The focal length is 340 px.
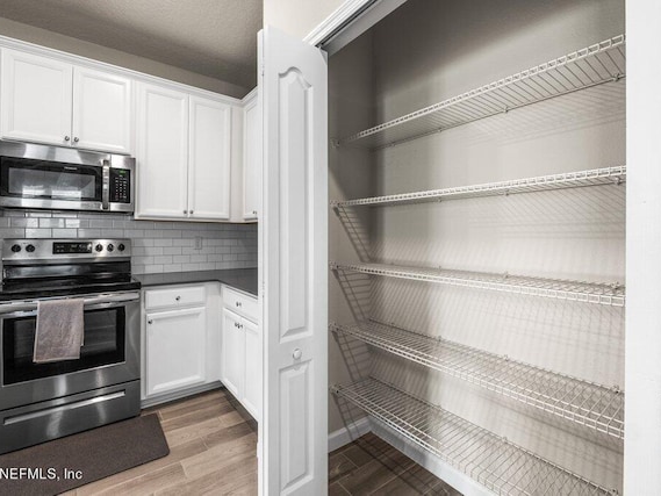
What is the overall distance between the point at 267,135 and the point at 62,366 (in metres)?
2.07

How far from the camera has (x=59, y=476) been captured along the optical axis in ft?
5.82

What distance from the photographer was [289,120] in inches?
52.8

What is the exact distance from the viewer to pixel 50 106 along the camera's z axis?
88.9 inches

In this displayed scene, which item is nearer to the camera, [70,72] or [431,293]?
[431,293]

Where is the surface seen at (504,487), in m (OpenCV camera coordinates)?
(0.77, 1.06, 1.54)

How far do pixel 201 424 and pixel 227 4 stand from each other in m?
2.87

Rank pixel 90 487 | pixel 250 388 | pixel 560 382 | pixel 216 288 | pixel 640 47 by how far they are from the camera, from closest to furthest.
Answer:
pixel 640 47
pixel 560 382
pixel 90 487
pixel 250 388
pixel 216 288

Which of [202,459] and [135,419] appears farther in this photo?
[135,419]

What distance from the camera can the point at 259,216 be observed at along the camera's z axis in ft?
4.34

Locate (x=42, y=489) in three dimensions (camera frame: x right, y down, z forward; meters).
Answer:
(-1.46, 1.22, 1.69)

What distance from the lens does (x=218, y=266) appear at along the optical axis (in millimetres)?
3322

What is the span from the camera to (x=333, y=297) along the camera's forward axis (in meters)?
2.07

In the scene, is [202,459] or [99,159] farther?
[99,159]

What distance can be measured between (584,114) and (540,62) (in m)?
0.30

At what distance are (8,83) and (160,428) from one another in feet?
7.97

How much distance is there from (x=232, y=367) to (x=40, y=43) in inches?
113

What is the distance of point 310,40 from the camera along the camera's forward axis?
1428 millimetres

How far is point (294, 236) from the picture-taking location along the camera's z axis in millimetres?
1373

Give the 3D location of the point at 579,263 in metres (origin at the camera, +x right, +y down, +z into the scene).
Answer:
(0.95, 0.06, 1.34)

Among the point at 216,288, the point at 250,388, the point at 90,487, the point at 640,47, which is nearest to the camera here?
the point at 640,47

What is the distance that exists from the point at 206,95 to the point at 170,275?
5.15 feet

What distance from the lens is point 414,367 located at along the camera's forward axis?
201cm
